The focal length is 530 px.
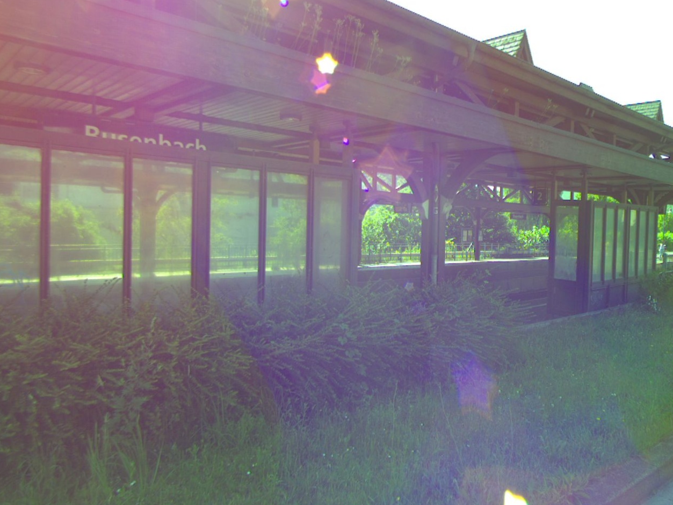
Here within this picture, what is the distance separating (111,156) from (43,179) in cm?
54

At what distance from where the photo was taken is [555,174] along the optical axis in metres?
12.4

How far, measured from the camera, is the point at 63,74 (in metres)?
4.78

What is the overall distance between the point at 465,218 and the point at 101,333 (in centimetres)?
3392

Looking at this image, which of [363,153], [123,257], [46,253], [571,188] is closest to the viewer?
[46,253]

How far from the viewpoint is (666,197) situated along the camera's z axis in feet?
49.4

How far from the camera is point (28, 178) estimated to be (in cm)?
434

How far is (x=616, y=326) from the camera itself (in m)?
7.80

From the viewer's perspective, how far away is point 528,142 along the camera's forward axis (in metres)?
7.46

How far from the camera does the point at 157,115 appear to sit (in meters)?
6.19

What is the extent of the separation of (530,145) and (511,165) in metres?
3.04

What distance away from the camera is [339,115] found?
609 cm

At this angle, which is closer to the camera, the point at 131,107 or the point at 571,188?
the point at 131,107

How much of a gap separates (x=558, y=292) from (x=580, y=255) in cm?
90

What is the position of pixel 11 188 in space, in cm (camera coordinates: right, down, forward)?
(-249, -48, 436)

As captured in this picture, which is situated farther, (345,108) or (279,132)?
(279,132)

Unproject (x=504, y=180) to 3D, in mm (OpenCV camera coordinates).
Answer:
(4210, -1735, 12944)

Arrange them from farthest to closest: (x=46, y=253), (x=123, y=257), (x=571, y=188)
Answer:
(x=571, y=188), (x=123, y=257), (x=46, y=253)

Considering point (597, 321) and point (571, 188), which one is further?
point (571, 188)

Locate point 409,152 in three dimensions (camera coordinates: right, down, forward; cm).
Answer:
(128, -168, 919)

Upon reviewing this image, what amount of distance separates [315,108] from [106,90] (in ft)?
6.68

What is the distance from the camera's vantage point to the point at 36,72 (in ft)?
15.2

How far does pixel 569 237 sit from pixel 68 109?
905 centimetres
